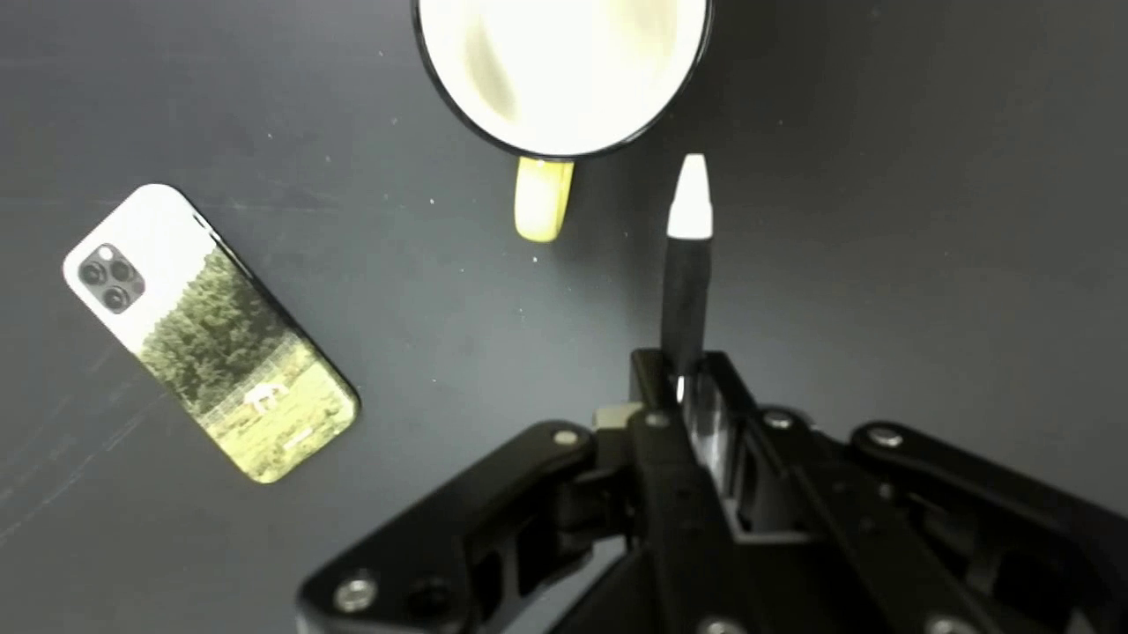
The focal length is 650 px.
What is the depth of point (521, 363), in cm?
32.9
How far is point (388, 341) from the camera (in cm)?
32.9
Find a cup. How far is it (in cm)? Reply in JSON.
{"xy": [564, 78], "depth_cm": 28.4}
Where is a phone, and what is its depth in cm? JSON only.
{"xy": [211, 340], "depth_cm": 32.7}
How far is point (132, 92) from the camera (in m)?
0.303
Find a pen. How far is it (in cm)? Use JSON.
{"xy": [688, 272], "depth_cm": 16.4}
